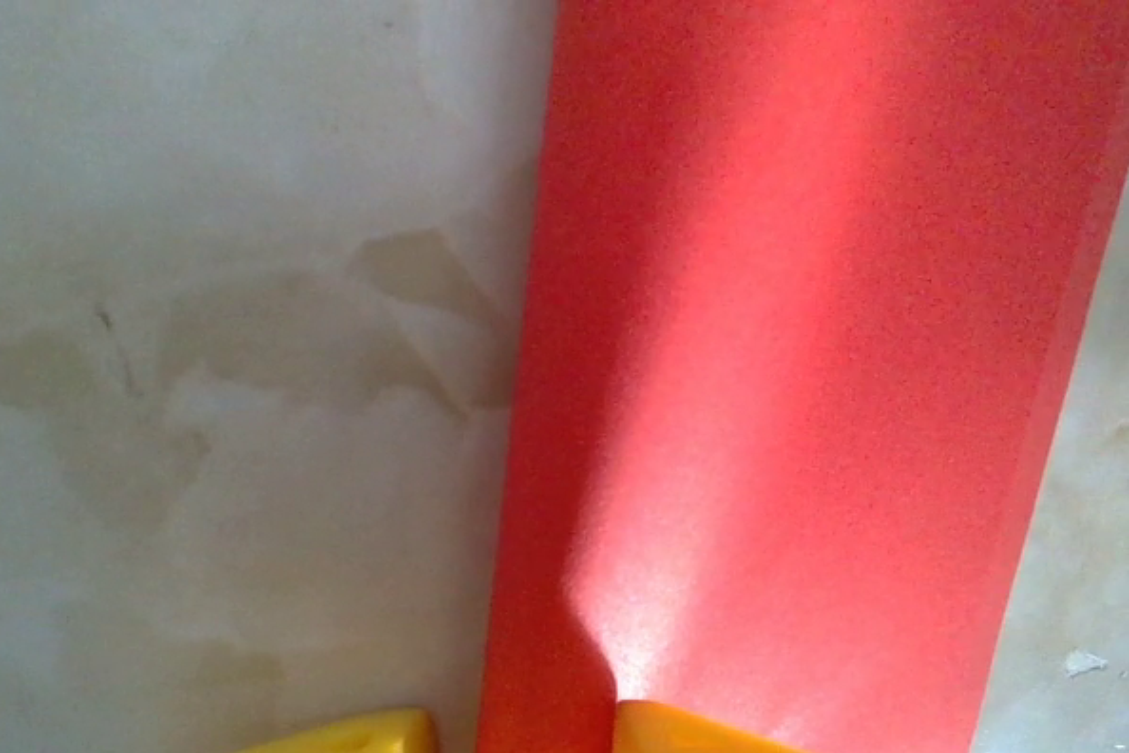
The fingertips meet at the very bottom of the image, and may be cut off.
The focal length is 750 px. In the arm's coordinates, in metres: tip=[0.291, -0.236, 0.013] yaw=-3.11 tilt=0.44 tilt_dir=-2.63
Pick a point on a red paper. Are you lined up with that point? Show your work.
Red paper: at (820, 232)
Going straight down, the gripper lands at: (516, 735)
Offset right in the picture ≈ 0.039 m
Offset up in the picture ≈ 0.061 m
Picture right, in the arm's axes = (cos(yaw), sin(yaw)) = (cos(-3.11), sin(-3.11)) = (-1.000, -0.032)
Picture up, in the arm's axes = (-sin(yaw), cos(yaw)) = (0.032, -1.000)
Move = offset right × picture right + offset up × picture up = 0.039 × (-1.000, -0.032) + 0.061 × (0.032, -1.000) = (-0.037, -0.062) m
Goal = tip + move = (0.291, -0.236) + (-0.037, -0.062) = (0.254, -0.298) m
Distance to move = √((-0.037)² + (-0.062)²) = 0.072 m
Lined up (within 0.02 m)? 0.072 ≥ 0.02, so no
